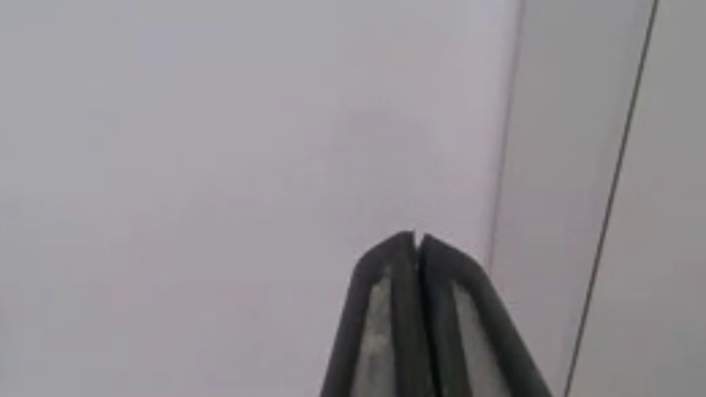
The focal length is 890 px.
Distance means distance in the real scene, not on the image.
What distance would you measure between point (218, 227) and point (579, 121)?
0.406 meters

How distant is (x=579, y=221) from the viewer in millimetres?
559

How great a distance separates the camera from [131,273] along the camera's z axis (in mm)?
887

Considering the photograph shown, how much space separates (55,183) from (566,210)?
18.66 inches

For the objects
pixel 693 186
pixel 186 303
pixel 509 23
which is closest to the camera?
pixel 693 186

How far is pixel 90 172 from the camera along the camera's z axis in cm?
81.8

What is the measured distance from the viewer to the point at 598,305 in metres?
0.553

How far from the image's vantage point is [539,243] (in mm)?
658

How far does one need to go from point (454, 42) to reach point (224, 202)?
25.8cm

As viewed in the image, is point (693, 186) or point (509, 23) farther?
point (509, 23)

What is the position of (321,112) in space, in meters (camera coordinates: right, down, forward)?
(-0.028, -0.072, 0.789)

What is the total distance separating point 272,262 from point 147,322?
0.156 m

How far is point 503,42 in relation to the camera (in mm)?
754

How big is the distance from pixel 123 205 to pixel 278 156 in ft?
0.513

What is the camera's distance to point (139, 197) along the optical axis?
0.835 meters

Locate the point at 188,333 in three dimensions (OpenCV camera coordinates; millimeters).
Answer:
(-175, 144, 935)

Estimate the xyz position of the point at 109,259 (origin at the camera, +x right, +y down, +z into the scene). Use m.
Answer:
(-0.241, 0.061, 0.877)

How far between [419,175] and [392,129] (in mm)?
55

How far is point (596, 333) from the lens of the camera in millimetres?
568

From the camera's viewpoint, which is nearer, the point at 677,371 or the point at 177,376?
the point at 677,371

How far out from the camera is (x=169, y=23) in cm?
74.0

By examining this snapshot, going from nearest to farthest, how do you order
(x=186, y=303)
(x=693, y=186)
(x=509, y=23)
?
1. (x=693, y=186)
2. (x=509, y=23)
3. (x=186, y=303)

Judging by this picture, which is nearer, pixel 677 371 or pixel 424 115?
pixel 677 371
